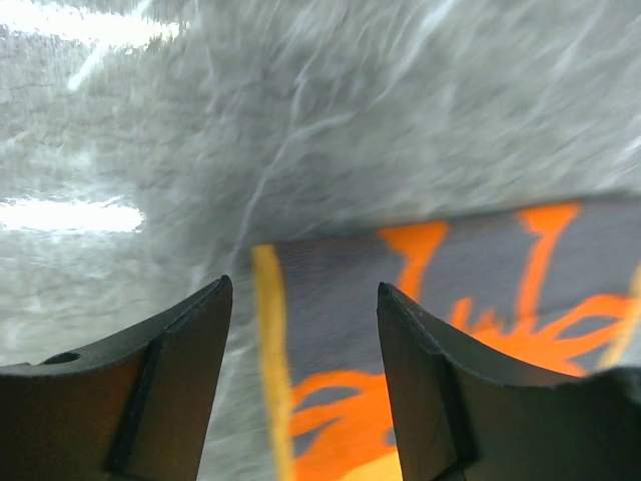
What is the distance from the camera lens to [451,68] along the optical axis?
178 mm

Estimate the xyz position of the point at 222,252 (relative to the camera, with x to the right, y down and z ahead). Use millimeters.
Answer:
(-44, 4, 181)

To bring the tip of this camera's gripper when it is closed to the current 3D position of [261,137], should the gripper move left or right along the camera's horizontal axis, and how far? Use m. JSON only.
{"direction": "left", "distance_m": 0.018}

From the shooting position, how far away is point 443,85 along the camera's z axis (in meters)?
0.180

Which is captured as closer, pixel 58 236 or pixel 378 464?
pixel 58 236

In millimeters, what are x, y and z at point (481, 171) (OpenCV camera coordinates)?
(85, -37, 205)

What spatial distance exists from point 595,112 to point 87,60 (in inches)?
9.60

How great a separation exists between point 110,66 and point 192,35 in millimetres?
32

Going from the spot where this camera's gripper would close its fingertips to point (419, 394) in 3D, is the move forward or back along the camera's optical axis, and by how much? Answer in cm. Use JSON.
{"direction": "back", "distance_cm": 6.0}

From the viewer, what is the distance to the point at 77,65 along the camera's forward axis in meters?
0.138

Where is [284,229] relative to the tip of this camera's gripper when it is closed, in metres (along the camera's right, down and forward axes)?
(-0.010, -0.024, 0.036)

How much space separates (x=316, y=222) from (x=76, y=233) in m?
0.103

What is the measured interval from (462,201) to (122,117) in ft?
0.540

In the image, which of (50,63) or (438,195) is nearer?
(50,63)

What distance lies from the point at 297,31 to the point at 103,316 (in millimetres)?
149

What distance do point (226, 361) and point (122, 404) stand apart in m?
0.140

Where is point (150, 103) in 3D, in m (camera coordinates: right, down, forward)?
(-0.065, -0.053, 0.149)

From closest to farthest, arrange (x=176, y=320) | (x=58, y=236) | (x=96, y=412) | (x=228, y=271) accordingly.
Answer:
(x=96, y=412)
(x=176, y=320)
(x=58, y=236)
(x=228, y=271)

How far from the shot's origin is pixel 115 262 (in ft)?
0.554

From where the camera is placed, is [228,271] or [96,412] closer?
[96,412]

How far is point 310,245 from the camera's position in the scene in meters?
0.191

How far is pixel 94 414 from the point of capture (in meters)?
0.061

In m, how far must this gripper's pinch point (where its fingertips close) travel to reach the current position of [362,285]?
0.061

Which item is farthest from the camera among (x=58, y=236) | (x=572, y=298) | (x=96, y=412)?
(x=572, y=298)

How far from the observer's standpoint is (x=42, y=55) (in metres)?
0.134

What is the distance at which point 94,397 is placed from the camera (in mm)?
61

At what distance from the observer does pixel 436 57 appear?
0.174 m
